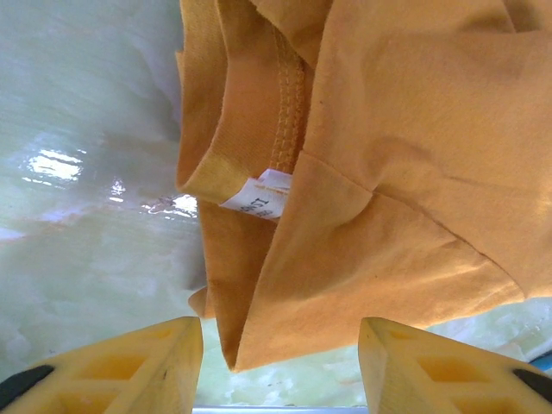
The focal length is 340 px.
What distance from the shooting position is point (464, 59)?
4.39 inches

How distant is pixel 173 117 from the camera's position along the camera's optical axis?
0.115 metres

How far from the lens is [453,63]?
111 millimetres

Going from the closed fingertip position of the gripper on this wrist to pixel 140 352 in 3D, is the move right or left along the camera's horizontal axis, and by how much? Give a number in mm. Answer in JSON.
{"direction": "left", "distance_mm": 30}

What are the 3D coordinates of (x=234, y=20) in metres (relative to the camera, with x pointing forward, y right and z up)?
(0.096, -0.012, 0.053)

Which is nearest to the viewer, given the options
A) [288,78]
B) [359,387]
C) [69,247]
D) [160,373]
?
[160,373]

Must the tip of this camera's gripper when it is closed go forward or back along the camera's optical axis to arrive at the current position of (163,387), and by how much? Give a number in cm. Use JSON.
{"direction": "back", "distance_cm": 2.9}

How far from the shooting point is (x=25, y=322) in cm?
13.5

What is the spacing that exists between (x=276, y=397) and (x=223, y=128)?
0.174 metres

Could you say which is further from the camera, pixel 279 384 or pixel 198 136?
pixel 279 384

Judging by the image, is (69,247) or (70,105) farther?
(69,247)

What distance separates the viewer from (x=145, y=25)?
10.1 centimetres

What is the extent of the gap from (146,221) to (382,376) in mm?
97

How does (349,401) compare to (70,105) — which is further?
(349,401)

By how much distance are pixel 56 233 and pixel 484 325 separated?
25.3 cm

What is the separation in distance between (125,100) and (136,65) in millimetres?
12

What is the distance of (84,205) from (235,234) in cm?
5.5

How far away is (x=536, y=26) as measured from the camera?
0.414 feet

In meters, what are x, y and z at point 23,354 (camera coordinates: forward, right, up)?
(0.142, -0.106, -0.062)

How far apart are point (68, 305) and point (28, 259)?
0.026 meters

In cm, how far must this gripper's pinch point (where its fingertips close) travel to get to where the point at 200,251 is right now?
5.9

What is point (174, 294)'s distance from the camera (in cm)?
14.8

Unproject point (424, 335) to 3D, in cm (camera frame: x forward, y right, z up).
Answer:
(7.7, 3.4, -3.0)

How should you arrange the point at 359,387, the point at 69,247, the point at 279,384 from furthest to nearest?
1. the point at 359,387
2. the point at 279,384
3. the point at 69,247

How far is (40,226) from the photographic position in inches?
4.70

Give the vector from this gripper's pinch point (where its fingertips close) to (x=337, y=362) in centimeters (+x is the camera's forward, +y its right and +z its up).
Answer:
(10.6, 3.6, -6.3)

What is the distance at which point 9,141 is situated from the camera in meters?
0.105
